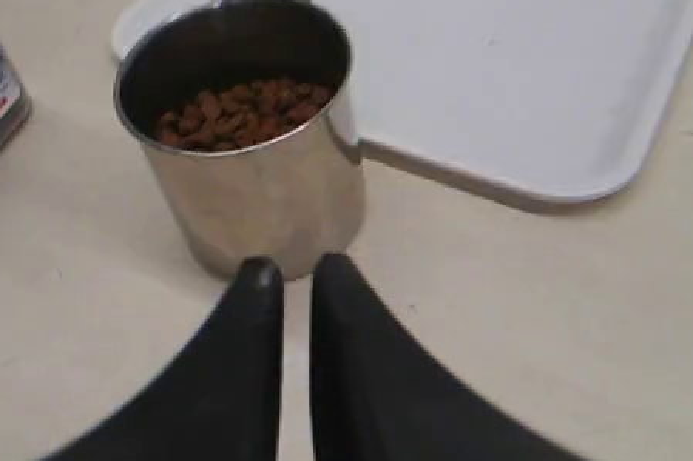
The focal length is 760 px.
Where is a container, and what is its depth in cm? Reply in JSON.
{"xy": [280, 199], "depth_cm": 24.5}
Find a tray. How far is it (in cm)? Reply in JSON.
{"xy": [520, 30], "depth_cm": 35.8}
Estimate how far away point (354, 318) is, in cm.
9.4
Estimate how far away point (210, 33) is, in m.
0.285
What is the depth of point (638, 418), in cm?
22.8
